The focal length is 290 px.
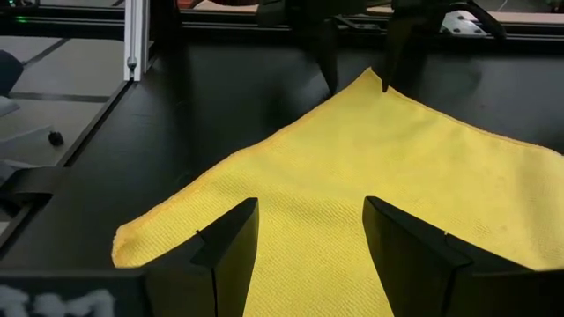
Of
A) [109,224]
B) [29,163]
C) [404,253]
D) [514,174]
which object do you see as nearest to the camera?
[404,253]

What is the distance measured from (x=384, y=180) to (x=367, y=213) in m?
0.12

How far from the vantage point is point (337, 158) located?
0.769 feet

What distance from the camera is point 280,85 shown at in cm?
31.2

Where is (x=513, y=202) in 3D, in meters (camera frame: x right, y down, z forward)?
(0.167, 0.030, 0.206)

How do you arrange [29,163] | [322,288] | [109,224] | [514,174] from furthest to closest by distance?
[29,163]
[514,174]
[109,224]
[322,288]

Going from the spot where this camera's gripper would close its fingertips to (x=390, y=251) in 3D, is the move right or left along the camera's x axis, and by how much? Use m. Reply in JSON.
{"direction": "right", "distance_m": 0.021}

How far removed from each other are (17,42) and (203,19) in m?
2.60

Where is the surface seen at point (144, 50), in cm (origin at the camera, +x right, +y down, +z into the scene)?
(-16.1, -12.7, 32.9)

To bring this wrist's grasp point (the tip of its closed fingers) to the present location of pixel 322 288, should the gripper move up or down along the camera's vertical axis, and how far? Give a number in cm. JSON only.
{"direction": "down", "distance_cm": 5.4}

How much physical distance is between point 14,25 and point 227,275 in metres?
0.53

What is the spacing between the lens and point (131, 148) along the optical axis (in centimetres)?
23.8

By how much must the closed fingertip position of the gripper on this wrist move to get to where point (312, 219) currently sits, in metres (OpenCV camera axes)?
(0.009, 0.021, 0.084)

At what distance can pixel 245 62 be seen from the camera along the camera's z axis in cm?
34.9

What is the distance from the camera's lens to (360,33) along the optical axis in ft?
1.26

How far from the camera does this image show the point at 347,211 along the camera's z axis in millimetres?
197

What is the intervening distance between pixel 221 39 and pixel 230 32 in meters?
0.02

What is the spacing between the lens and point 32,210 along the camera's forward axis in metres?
0.19

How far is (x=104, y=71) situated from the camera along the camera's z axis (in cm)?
193.0

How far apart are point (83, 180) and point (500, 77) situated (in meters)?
0.44

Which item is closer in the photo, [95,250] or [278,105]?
[95,250]

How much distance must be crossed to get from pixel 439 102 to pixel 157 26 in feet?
1.15

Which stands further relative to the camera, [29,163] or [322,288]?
[29,163]

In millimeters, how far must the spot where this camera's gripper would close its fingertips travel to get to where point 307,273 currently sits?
74

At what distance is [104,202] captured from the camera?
19.9cm

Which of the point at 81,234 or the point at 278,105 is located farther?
the point at 278,105

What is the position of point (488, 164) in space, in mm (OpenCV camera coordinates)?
(168, 3, 233)
